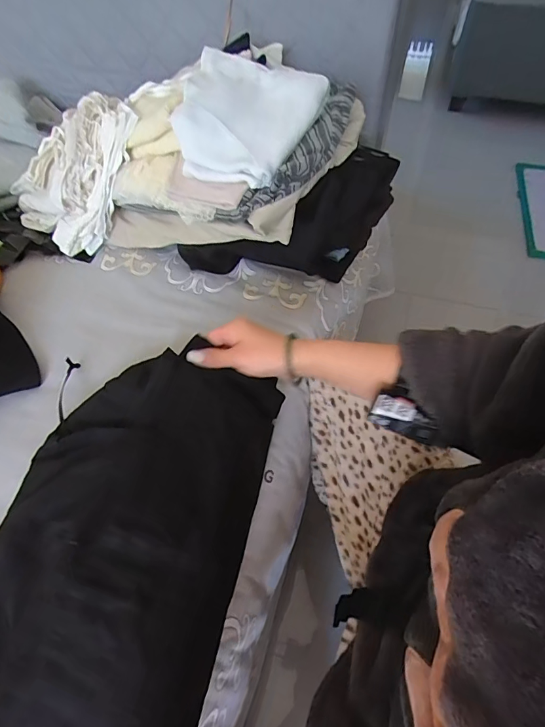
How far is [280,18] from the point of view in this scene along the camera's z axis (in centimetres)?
80.5

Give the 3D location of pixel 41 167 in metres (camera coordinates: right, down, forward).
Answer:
(-0.392, -0.333, 0.721)

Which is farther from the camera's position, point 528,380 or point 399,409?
point 399,409

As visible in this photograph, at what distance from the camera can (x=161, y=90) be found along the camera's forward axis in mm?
708

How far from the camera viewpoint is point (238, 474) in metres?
0.465

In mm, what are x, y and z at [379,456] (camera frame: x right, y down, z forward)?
(138, 120, 550)

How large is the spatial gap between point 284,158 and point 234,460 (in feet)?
1.333

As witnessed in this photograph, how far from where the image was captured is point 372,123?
1.103m

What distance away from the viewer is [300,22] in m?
0.808

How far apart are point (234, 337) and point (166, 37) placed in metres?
0.733

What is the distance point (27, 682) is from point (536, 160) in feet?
8.694

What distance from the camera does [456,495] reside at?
316 mm

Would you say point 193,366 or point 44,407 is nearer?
point 193,366

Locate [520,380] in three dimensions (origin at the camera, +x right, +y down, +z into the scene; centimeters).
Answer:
(18.9, 1.3, 32.5)

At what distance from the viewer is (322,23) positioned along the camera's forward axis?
2.611 ft

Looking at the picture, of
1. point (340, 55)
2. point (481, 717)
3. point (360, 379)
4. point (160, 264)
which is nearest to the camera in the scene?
point (481, 717)

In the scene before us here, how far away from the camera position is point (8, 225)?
0.818 meters

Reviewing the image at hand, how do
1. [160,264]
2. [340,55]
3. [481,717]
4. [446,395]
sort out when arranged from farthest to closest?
[340,55] → [160,264] → [446,395] → [481,717]

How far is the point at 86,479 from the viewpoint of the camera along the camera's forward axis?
497 millimetres

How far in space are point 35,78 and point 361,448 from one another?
1.088 meters

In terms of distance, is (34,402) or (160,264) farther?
(160,264)

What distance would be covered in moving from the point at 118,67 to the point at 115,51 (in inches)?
1.29

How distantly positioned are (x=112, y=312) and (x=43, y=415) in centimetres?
18.6
